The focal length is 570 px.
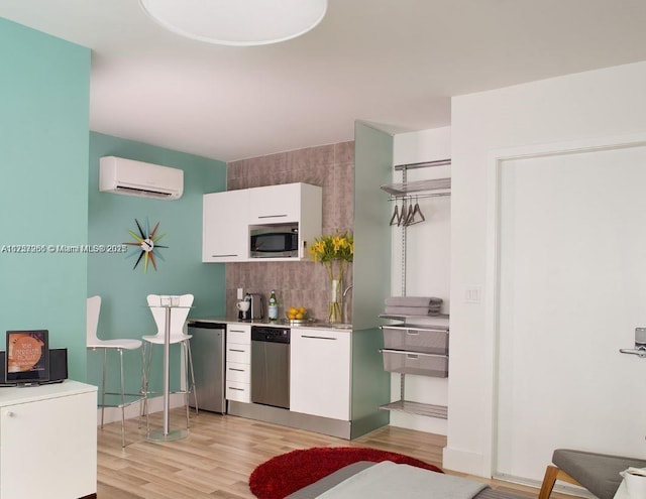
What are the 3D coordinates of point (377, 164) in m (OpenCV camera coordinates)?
(0.49, -0.77, 5.14)

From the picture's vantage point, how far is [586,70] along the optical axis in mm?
3594

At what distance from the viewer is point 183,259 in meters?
6.07

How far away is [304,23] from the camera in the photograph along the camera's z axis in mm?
2004

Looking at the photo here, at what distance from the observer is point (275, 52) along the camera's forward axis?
10.8ft

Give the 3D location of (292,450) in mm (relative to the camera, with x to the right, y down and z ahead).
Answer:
(-245, 1601, 4512)

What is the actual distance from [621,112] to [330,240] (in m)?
2.72

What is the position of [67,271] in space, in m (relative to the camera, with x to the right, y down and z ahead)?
(-1.45, 0.13, 3.20)

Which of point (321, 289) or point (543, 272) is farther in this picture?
point (321, 289)

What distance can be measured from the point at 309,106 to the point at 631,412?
10.00 feet

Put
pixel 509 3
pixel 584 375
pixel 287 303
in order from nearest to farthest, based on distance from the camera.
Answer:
pixel 509 3, pixel 584 375, pixel 287 303

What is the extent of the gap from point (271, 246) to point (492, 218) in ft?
7.96

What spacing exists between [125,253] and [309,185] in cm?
191

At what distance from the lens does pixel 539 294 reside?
386 centimetres

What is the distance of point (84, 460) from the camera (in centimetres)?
283

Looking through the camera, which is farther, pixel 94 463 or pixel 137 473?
pixel 137 473

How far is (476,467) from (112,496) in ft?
7.95

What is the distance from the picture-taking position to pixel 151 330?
18.8 feet

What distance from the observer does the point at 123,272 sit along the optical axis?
18.0 ft

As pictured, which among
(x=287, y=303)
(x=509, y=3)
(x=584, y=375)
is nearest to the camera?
(x=509, y=3)

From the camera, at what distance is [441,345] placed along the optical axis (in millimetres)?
4598

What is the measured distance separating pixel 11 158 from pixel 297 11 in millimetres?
1874

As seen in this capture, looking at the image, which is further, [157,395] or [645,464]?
[157,395]
